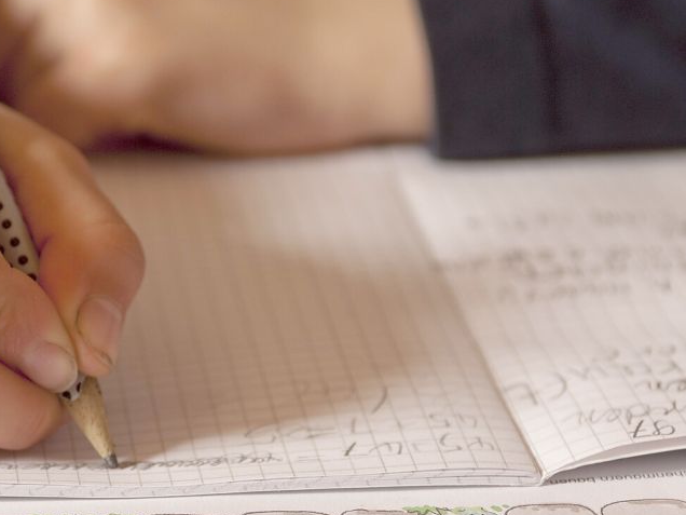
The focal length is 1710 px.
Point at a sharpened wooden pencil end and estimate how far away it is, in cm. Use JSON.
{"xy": [93, 420], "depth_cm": 30.7}
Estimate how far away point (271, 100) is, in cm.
42.9
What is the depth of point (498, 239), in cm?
38.9
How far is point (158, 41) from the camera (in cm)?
42.3
